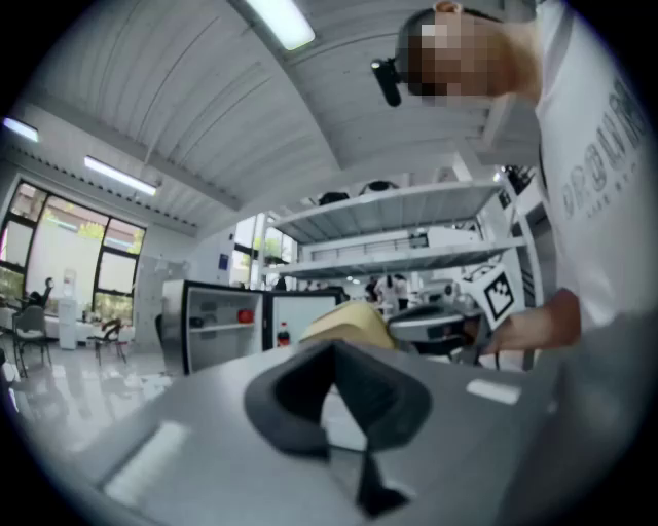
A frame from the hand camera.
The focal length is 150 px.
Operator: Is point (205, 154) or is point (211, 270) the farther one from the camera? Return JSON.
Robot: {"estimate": "point (211, 270)"}
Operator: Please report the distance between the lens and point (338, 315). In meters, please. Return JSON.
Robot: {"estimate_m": 0.22}
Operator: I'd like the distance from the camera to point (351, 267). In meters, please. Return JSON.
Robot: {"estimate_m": 1.09}
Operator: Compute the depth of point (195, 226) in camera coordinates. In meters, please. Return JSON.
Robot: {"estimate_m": 3.23}
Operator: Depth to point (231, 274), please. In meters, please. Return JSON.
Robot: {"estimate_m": 4.30}
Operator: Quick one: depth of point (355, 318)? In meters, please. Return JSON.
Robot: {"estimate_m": 0.20}
